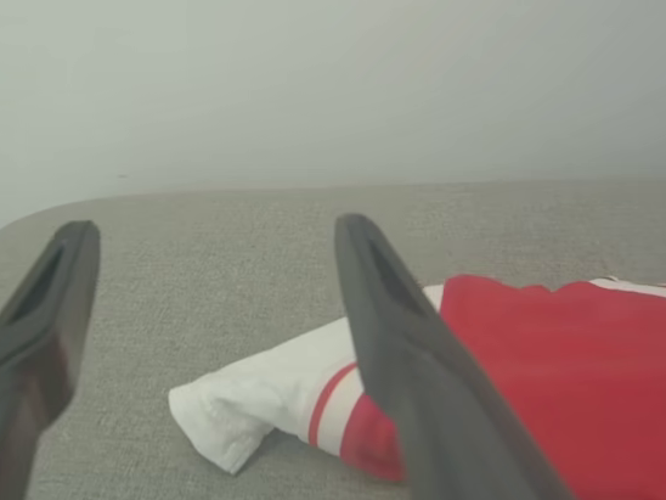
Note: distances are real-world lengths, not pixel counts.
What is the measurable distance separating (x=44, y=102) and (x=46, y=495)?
1.744 ft

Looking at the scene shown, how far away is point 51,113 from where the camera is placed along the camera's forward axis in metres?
0.648

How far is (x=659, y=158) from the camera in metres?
0.608

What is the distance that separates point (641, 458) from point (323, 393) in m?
0.103

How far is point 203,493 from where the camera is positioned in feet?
0.781

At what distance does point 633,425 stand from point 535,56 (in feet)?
1.427

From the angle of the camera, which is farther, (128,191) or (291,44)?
(128,191)

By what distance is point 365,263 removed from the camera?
0.093 m

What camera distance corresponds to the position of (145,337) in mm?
319

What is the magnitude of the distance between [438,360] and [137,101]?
62.5 cm

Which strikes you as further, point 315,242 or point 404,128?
point 404,128

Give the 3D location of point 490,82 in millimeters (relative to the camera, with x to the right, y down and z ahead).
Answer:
(149, -162, 582)

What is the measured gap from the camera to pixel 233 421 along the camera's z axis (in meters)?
0.245

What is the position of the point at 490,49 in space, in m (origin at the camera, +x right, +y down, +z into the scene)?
(0.146, -0.188, 0.564)

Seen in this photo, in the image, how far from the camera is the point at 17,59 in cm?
61.3

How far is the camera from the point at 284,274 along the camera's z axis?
0.358 m

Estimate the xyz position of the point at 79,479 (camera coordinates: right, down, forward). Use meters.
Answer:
(-0.107, 0.098, 0.247)

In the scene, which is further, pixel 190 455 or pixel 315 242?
pixel 315 242

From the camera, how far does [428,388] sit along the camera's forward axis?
7.5 cm

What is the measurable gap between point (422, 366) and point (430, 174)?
0.577 m

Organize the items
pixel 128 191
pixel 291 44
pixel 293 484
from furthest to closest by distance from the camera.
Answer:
pixel 128 191 > pixel 291 44 > pixel 293 484

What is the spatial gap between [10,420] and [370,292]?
0.166ft

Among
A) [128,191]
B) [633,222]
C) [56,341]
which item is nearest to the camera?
[56,341]
